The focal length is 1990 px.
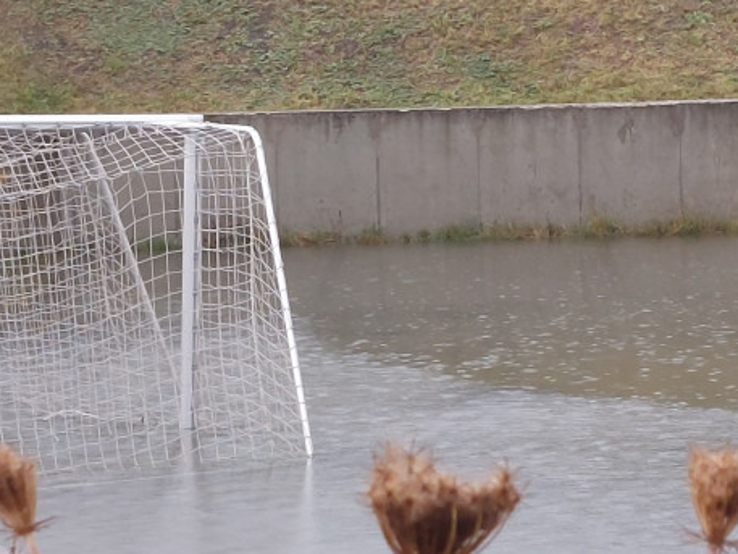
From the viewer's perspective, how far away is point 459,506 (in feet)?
6.36

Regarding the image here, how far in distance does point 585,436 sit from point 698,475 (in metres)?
8.32

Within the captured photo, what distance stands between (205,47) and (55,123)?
1190 centimetres

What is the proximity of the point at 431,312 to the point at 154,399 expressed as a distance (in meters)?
3.32

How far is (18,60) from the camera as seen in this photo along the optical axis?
2197 centimetres

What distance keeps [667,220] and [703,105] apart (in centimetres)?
115

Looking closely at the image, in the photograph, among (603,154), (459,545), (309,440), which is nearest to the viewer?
(459,545)

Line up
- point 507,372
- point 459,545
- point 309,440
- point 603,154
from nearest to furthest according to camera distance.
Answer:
1. point 459,545
2. point 309,440
3. point 507,372
4. point 603,154

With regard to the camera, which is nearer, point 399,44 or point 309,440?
point 309,440

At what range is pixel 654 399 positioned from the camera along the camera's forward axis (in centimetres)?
1153

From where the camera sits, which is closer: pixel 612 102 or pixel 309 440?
pixel 309 440

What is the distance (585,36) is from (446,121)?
3.63 m

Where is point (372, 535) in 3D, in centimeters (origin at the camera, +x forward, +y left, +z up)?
(855, -1, -111)

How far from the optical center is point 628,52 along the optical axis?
21.8 metres

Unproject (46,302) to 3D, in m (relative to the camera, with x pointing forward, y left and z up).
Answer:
(14.19, 2.29, -0.18)

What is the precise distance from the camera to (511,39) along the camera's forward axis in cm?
2221

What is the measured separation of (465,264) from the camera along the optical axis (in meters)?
17.8

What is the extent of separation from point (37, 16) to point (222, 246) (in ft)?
18.2

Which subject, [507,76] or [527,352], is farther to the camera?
[507,76]

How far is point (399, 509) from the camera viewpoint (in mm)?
1937

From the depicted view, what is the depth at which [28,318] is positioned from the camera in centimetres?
1400

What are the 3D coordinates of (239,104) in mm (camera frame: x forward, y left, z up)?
(21190, 1370, 1834)

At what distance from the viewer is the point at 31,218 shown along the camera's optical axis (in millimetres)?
14809
